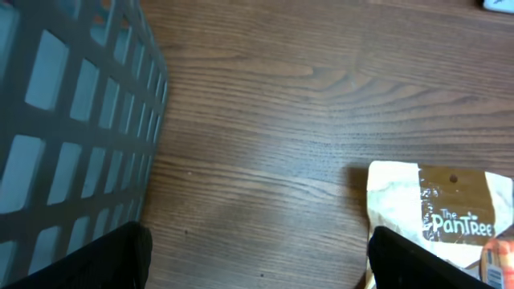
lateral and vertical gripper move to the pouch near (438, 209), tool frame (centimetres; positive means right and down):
[15.6, 7.6]
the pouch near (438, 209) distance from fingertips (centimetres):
20.3
